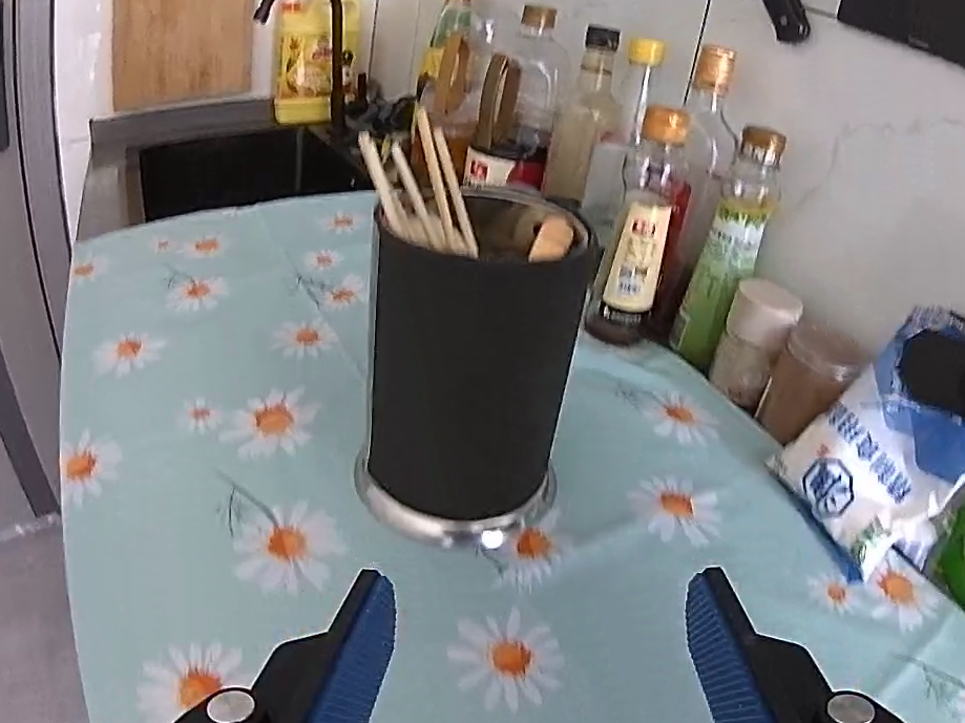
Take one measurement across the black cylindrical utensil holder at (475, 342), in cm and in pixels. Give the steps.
Physical size ~ 18.9 cm
Opposite edges: (466, 533), (489, 190)
Size in the image = sqrt((489 - 466)**2 + (533 - 190)**2) = 344 px
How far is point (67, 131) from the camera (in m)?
0.818
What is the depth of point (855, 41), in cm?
38.5
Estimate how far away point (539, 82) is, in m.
0.587
